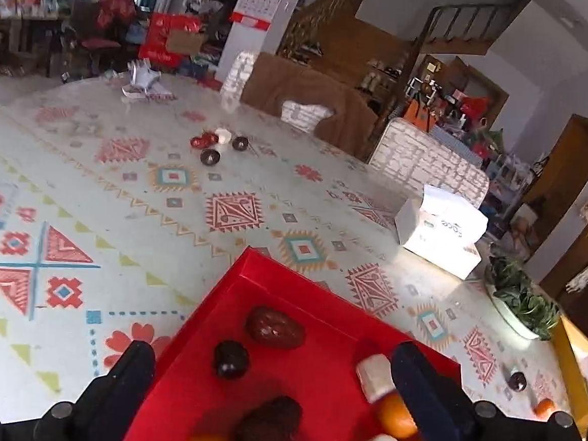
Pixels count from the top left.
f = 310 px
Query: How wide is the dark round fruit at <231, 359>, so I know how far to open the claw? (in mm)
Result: 24 mm.
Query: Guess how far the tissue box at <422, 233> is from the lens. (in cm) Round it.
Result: 42 cm.
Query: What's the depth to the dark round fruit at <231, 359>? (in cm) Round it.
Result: 20 cm.
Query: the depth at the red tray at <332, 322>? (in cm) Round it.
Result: 27 cm.
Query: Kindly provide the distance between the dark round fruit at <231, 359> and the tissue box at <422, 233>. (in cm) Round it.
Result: 35 cm.
